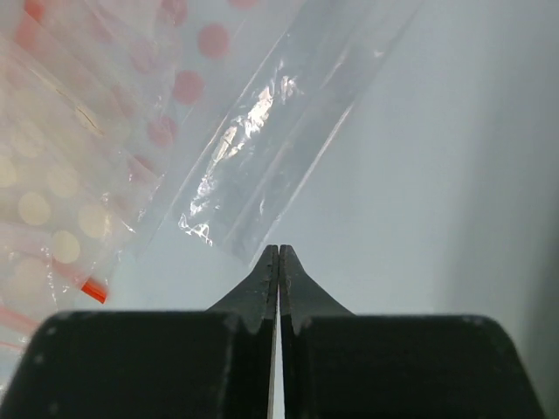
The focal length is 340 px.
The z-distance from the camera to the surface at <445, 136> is 24.2 centimetres.
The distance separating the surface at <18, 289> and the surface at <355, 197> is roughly 31.2 centimetres.
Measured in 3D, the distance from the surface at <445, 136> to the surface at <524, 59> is 7.0 centimetres.
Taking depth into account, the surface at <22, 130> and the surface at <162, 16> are 14.7 centimetres apart.
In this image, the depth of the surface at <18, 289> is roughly 30.2 centimetres.
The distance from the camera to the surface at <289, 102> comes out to 25.2 centimetres.
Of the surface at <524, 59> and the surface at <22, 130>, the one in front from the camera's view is the surface at <524, 59>.
